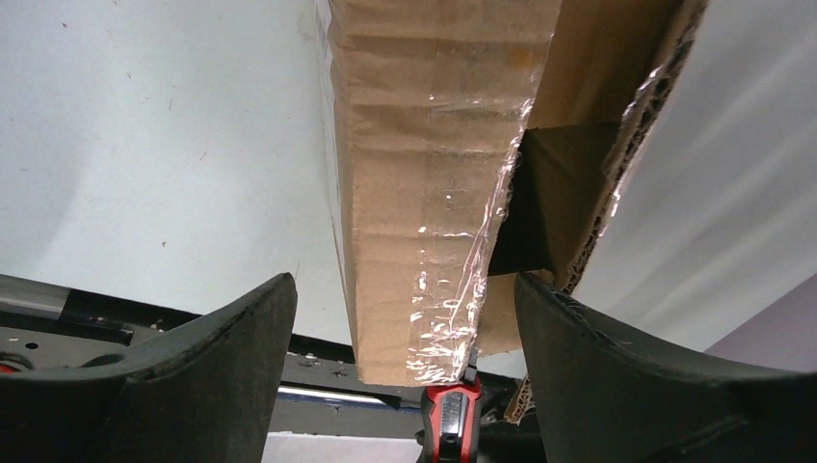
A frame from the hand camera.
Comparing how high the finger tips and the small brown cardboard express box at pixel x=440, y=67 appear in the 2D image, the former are lower.
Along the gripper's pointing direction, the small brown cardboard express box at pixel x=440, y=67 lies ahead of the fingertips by 1 cm.
